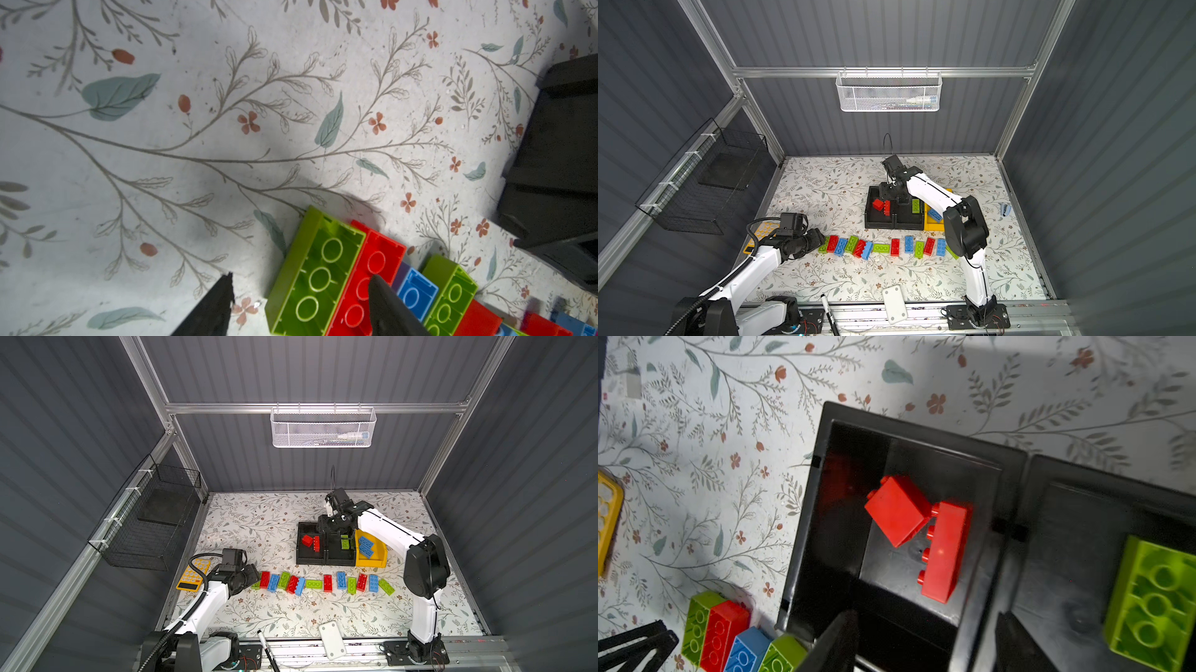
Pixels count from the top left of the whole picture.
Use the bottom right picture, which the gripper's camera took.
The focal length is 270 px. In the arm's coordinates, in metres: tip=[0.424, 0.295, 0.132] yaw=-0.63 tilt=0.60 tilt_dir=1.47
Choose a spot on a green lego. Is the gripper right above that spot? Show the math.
Green lego: at (1154, 605)
Spot straight below the gripper: (959, 586)
Offset right in the image ≈ 0.101 m
Offset up in the image ≈ -0.015 m
Image right, in the arm's axes = (cos(yaw), sin(yaw)) = (cos(-0.63), sin(-0.63)) = (0.808, -0.589)
Image up, in the arm's axes = (-sin(yaw), cos(yaw)) = (0.589, 0.808)
Move = offset right × image right + offset up × image up = 0.101 × (0.808, -0.589) + (-0.015) × (0.589, 0.808) = (0.073, -0.072) m
Target = tip + move = (0.424, 0.295) + (0.073, -0.072) = (0.497, 0.223) m
Length of the move = √(0.073² + (-0.072)²) = 0.103 m
Lined up (within 0.02 m)? 0.103 ≥ 0.02, so no
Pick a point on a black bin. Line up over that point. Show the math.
Black bin: at (828, 489)
Spot straight below the gripper: (959, 586)
Offset right in the image ≈ -0.087 m
Offset up in the image ≈ 0.046 m
Image right, in the arm's axes = (cos(yaw), sin(yaw)) = (cos(-0.63), sin(-0.63)) = (0.808, -0.589)
Image up, in the arm's axes = (-sin(yaw), cos(yaw)) = (0.589, 0.808)
Move = offset right × image right + offset up × image up = -0.087 × (0.808, -0.589) + 0.046 × (0.589, 0.808) = (-0.043, 0.088) m
Target = tip + move = (0.424, 0.295) + (-0.043, 0.088) = (0.381, 0.383) m
Length of the move = √((-0.043)² + 0.088²) = 0.098 m
Lined up before the move (within 0.02 m)? 0.098 ≥ 0.02, so no
